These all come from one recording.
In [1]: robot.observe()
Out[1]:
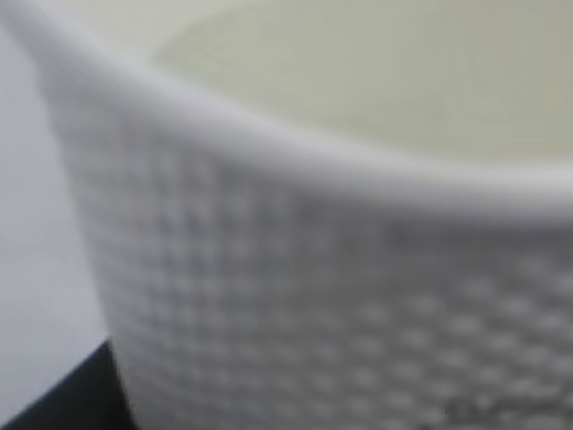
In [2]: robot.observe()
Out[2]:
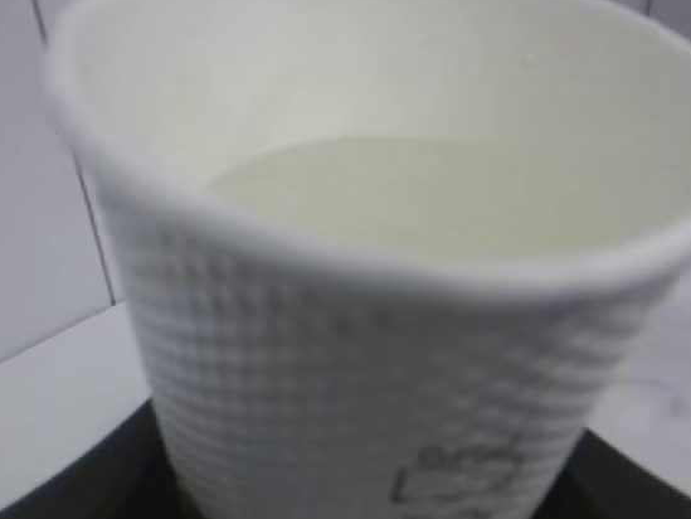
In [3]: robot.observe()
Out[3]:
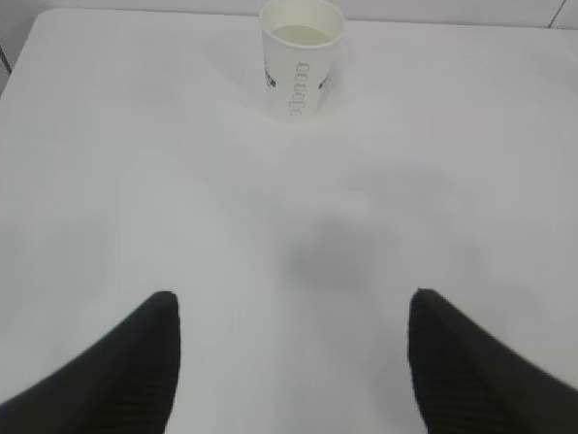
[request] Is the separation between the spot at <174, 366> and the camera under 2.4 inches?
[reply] No.
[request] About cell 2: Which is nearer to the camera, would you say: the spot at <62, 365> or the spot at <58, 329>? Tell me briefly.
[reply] Pretty sure it's the spot at <62, 365>.
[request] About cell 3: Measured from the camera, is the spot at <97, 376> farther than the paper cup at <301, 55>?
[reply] No.
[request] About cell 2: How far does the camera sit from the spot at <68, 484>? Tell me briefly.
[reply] Approximately 3.1 inches.
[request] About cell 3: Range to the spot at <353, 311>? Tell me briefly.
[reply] Approximately 13.3 inches.
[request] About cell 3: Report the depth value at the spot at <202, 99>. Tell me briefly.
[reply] 18.0 inches from the camera.
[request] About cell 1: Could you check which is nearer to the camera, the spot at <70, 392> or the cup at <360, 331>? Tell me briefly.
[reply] The cup at <360, 331> is nearer the lens.
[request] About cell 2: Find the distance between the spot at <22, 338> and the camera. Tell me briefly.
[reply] I'd say 17.0 inches.
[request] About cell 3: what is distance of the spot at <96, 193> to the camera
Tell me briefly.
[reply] Around 14.8 inches.
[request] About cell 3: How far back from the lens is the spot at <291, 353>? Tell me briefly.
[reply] About 12.4 inches from the camera.
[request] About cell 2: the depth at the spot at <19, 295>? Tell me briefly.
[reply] The spot at <19, 295> sits about 17.3 inches away.
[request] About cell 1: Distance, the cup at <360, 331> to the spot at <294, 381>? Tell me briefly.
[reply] I'd say 0.4 inches.
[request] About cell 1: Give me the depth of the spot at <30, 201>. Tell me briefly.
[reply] Depth: 15.8 inches.
